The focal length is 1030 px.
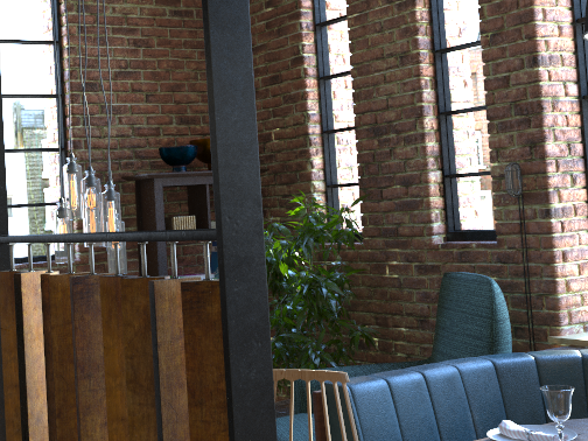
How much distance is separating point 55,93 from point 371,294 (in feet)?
6.94

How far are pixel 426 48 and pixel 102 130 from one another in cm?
192

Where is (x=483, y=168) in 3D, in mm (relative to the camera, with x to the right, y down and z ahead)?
(896, -252, 5012)

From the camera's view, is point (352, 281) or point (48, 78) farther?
point (48, 78)

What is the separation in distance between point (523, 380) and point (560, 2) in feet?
5.60

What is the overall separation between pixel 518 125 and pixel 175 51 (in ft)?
7.68

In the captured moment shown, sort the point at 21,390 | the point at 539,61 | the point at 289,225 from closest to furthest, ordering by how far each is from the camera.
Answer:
the point at 21,390, the point at 539,61, the point at 289,225

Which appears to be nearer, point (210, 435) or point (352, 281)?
point (210, 435)

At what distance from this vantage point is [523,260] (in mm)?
4657

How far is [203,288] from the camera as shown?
3.57 feet

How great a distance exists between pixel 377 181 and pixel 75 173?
1881 millimetres

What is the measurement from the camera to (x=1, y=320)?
157cm

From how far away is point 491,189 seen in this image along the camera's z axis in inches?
196

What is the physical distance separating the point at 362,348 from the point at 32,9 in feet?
8.68

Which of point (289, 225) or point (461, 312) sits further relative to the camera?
point (289, 225)

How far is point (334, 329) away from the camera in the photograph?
5374 millimetres

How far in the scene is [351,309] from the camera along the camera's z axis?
18.5ft

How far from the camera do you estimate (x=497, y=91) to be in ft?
15.5

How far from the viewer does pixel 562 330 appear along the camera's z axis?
4.55m

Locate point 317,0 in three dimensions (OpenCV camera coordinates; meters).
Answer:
(0.14, -1.27, 5.91)

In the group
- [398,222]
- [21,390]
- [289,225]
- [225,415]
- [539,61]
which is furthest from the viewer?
[289,225]

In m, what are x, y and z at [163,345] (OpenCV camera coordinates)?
(-0.14, 0.14, 1.13)

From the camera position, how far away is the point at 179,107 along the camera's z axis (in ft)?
20.1
